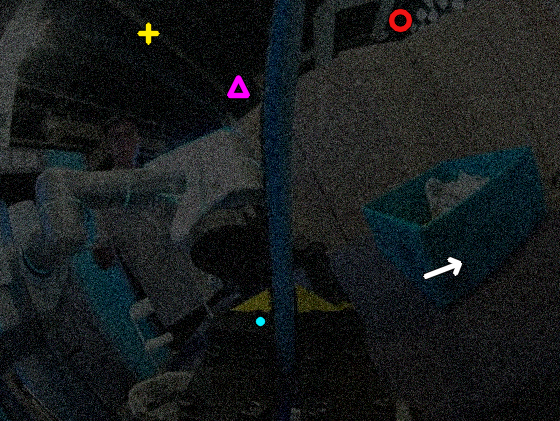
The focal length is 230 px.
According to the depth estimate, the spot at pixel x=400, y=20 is 3.72 m from the camera.
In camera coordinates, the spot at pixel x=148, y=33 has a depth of 2.74 m.
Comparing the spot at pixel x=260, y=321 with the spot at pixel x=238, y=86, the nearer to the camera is the spot at pixel x=260, y=321.
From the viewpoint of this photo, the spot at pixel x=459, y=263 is 0.25 m away.
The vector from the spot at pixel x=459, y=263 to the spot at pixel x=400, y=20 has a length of 6.43 m.
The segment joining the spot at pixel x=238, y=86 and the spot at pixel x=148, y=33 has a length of 3.05 m.
